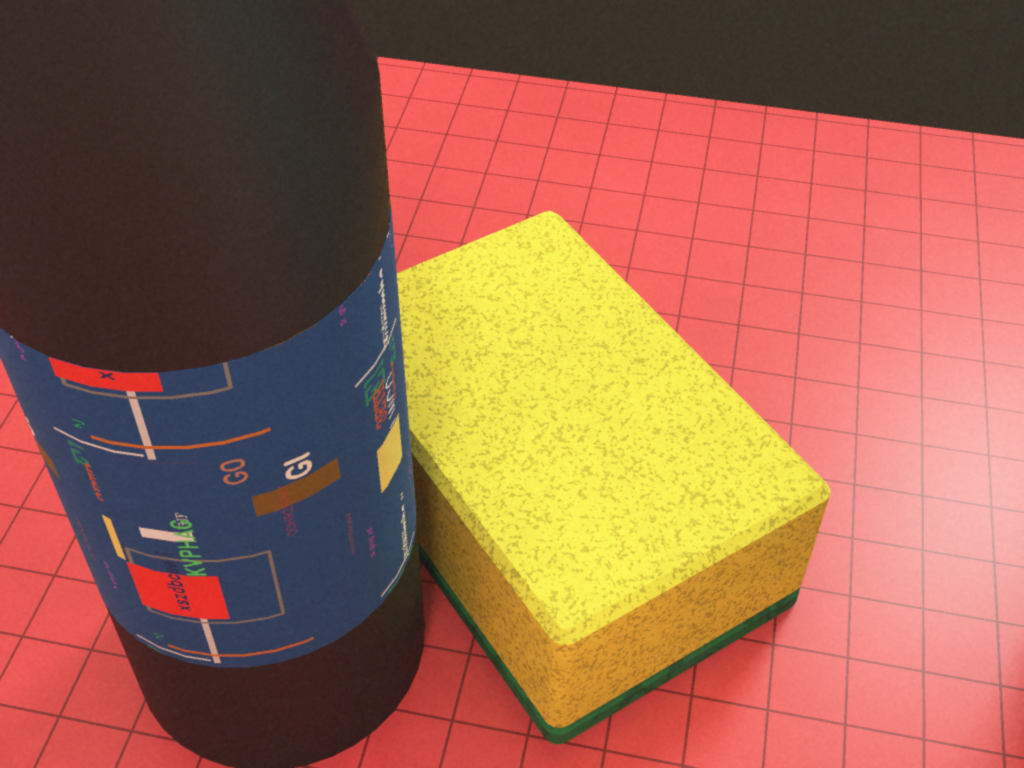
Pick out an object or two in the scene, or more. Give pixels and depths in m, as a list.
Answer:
- sponge (588, 477): 0.248 m

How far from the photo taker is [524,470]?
0.818 ft

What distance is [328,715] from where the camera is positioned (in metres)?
0.242

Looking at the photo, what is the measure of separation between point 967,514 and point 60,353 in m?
0.209

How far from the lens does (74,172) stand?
0.475 feet

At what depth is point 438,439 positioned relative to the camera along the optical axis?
254 mm

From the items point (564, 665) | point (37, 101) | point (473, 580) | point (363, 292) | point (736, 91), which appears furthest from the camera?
point (736, 91)

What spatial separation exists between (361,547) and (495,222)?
164 mm

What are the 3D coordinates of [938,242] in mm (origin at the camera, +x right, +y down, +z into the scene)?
(118, -39, 355)

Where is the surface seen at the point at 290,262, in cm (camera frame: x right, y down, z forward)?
(-2.8, -1.5, 16.1)

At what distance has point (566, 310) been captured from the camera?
27.9 cm

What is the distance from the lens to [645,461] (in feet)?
0.823

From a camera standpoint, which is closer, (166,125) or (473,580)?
(166,125)

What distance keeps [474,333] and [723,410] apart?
55 mm

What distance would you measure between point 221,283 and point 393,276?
3.8cm

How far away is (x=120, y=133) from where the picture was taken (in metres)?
0.143

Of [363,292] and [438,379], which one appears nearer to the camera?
[363,292]

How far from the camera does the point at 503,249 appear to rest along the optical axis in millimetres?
292
